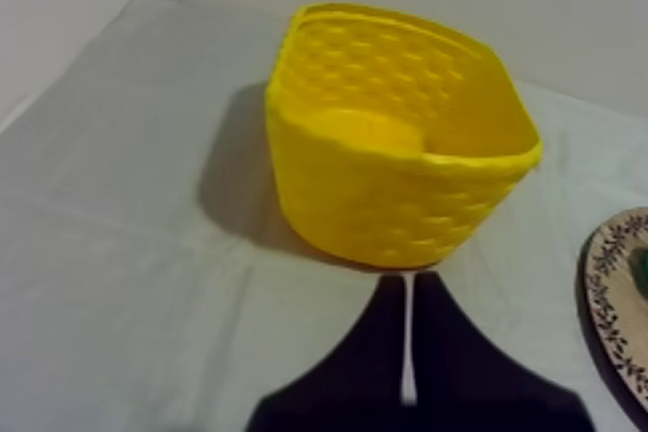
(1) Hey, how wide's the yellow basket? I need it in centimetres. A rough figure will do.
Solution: 17 cm.
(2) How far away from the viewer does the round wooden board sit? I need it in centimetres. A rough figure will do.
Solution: 39 cm.
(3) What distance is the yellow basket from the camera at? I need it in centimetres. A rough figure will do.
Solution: 31 cm.
